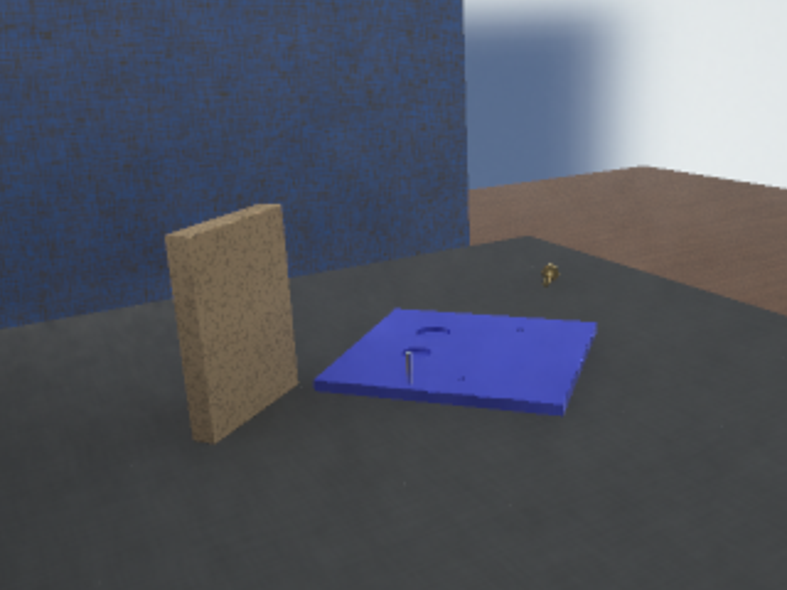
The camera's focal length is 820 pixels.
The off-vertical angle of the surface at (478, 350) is 90 degrees.
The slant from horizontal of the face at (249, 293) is 90 degrees.
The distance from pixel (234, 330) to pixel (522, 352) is 23.9 cm.
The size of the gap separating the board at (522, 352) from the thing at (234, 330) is 1.8 cm.
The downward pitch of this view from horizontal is 17 degrees.
